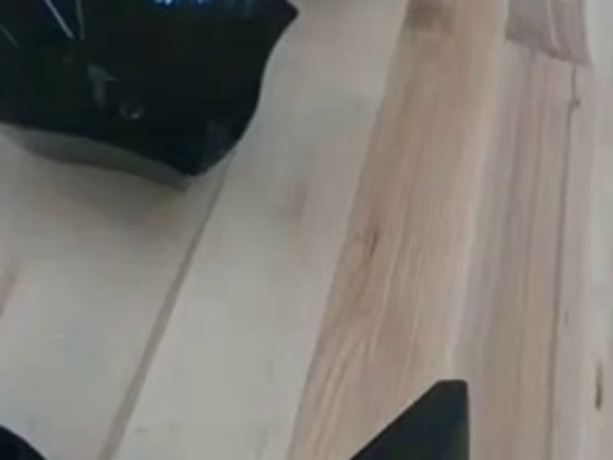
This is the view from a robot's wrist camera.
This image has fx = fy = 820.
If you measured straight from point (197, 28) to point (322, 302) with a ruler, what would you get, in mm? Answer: About 109 mm.
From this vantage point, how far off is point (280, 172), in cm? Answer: About 29.1 cm.
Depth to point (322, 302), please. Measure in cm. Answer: About 26.3 cm.
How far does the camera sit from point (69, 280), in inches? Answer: About 10.2 in.
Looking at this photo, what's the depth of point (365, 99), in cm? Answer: About 31.6 cm.
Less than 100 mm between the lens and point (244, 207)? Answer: No.
